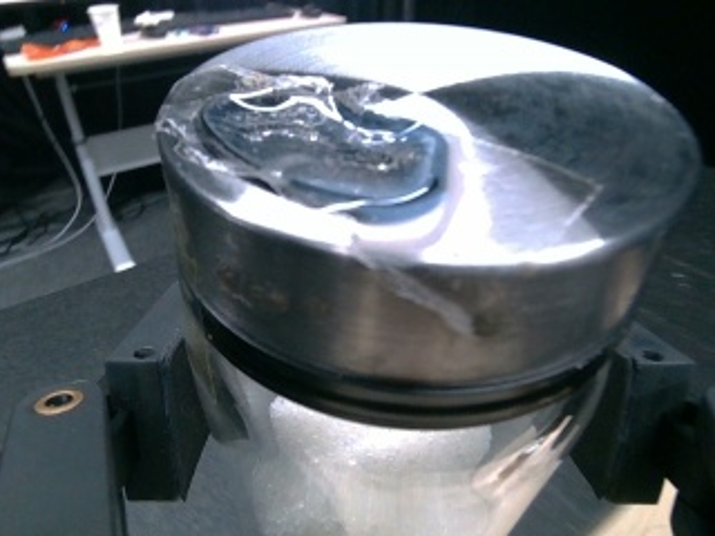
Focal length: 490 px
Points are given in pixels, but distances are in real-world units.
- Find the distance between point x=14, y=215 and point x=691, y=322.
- 7.5 ft
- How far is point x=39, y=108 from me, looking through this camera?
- 5.5 ft
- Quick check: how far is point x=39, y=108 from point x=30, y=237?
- 1.6 ft
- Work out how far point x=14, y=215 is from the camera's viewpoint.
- 6.3 ft
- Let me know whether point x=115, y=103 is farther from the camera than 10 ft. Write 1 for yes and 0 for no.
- 0
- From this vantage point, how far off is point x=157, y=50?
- 4.7 ft
